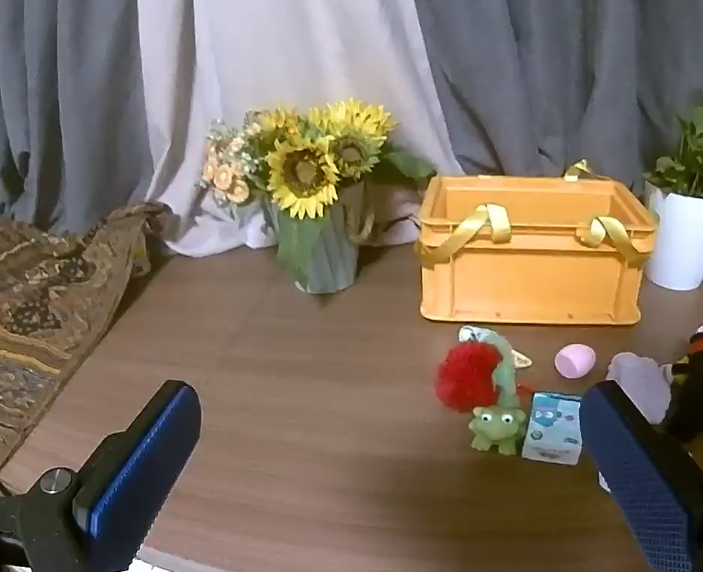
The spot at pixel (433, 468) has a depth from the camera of 15.3 in.
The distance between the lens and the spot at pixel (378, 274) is 28.6 in.
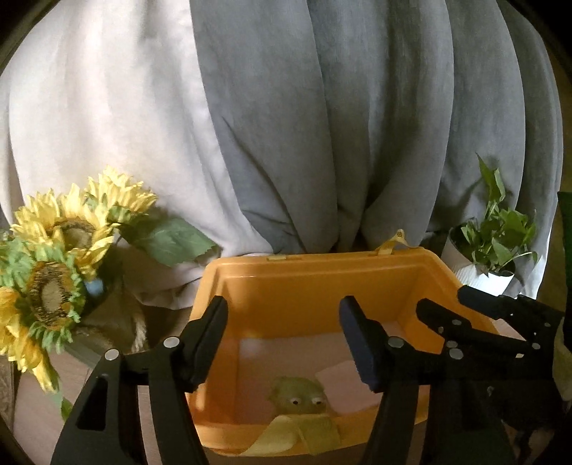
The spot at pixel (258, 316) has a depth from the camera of 10.7 in.
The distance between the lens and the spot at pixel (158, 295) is 13.6 in.
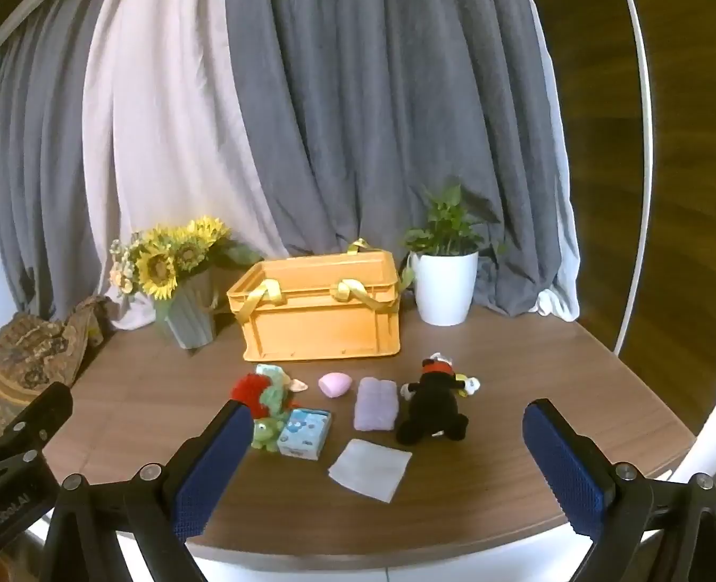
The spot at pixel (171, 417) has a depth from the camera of 17.7 in.
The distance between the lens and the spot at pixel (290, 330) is 22.1 in.
